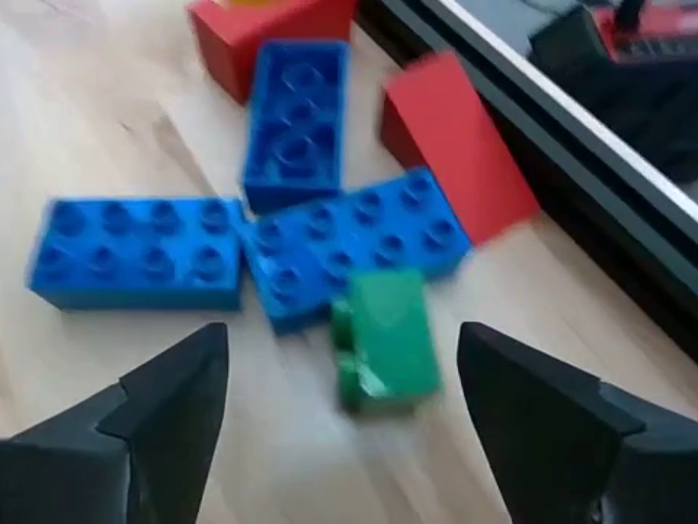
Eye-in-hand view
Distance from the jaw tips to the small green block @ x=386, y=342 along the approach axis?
0.3 inches
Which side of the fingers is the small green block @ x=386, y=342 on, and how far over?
0.5 inches to the right
